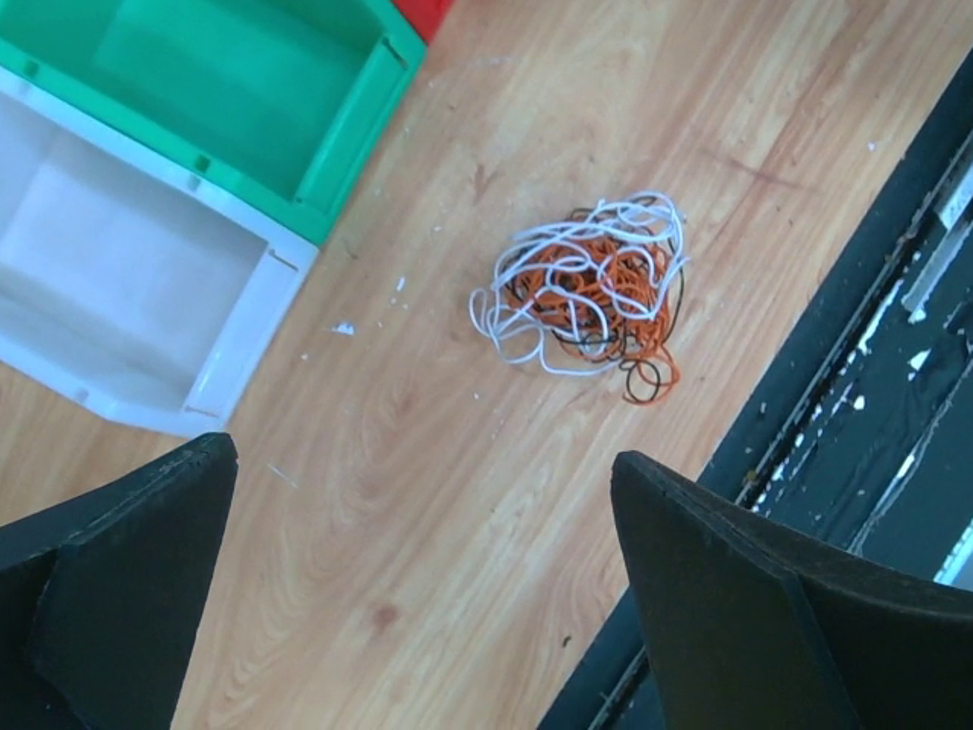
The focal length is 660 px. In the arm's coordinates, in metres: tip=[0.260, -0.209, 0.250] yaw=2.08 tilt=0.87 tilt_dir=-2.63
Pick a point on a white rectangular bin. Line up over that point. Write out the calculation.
White rectangular bin: pixel (50, 242)
Where the gripper would land: (425, 400)
Error right in the image ≈ -0.218 m
Error up in the image ≈ 0.087 m
Image right, in the arm's axes = (cos(yaw), sin(yaw)) = (cos(2.08), sin(2.08)) = (-0.487, 0.873)
Image up, in the arm's axes = (-sin(yaw), cos(yaw)) = (-0.873, -0.487)
Move = error right × image right + error up × image up = -0.218 × (-0.487, 0.873) + 0.087 × (-0.873, -0.487) = (0.030, -0.233) m
Target = tip + move = (0.260, -0.209) + (0.030, -0.233) = (0.290, -0.442) m
Distance to move = √(0.030² + (-0.233)²) = 0.235 m
Lined up before the move (within 0.02 m)? 0.235 ≥ 0.02, so no
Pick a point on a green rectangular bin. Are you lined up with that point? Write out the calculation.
Green rectangular bin: pixel (253, 87)
Where the gripper would land: (425, 400)
Error right in the image ≈ -0.102 m
Error up in the image ≈ 0.177 m
Image right, in the arm's axes = (cos(yaw), sin(yaw)) = (cos(2.08), sin(2.08)) = (-0.487, 0.873)
Image up, in the arm's axes = (-sin(yaw), cos(yaw)) = (-0.873, -0.487)
Move = error right × image right + error up × image up = -0.102 × (-0.487, 0.873) + 0.177 × (-0.873, -0.487) = (-0.105, -0.175) m
Target = tip + move = (0.260, -0.209) + (-0.105, -0.175) = (0.155, -0.384) m
Distance to move = √((-0.105)² + (-0.175)²) = 0.204 m
Lined up (within 0.02 m)? 0.204 ≥ 0.02, so no
